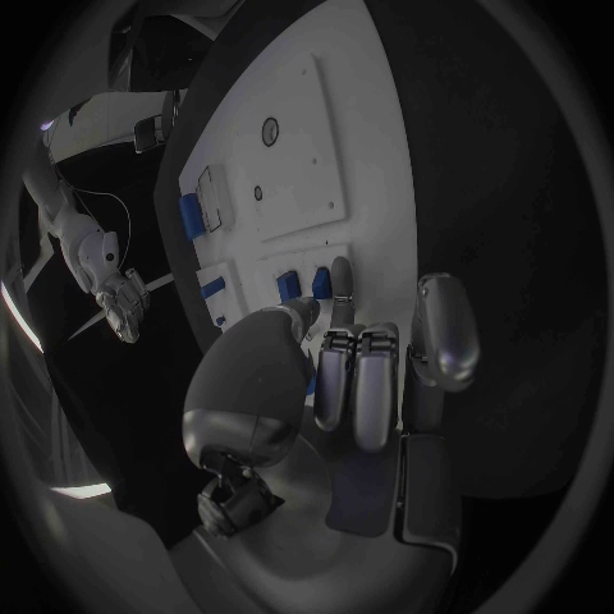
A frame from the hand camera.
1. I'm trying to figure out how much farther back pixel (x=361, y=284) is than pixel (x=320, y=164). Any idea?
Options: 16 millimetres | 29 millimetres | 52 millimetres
29 millimetres
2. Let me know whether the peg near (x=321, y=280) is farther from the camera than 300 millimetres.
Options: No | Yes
No
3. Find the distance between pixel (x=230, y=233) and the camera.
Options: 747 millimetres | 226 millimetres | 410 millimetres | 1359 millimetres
226 millimetres
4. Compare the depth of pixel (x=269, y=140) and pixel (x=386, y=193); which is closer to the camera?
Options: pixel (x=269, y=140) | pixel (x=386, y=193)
pixel (x=386, y=193)
